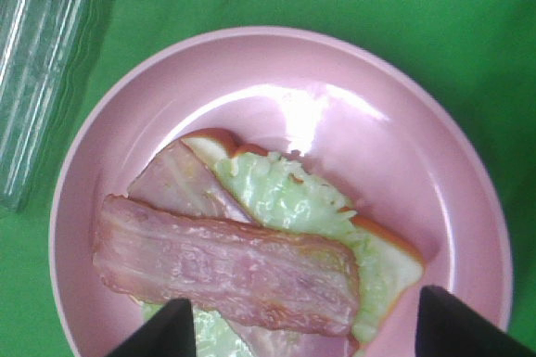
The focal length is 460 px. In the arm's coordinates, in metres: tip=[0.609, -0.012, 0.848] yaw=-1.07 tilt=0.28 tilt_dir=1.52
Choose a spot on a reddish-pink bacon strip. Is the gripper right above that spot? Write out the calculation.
Reddish-pink bacon strip: at (269, 278)
Where the gripper would land: (337, 243)
Gap right in the picture ≈ -0.029 m
Gap up in the picture ≈ -0.017 m
Picture right, in the arm's axes = (cos(yaw), sin(yaw)) = (cos(-1.07), sin(-1.07)) = (0.480, -0.877)
Picture up, in the arm's axes = (-sin(yaw), cos(yaw)) = (0.877, 0.480)
Move = gap right · picture right + gap up · picture up = -0.029 · (0.480, -0.877) + (-0.017) · (0.877, 0.480) = (-0.029, 0.017) m
Target = tip + move = (0.609, -0.012) + (-0.029, 0.017) = (0.580, 0.005) m
Length of the move = √((-0.029)² + 0.017²) = 0.034 m
Lined up (within 0.02 m)? 0.034 ≥ 0.02, so no
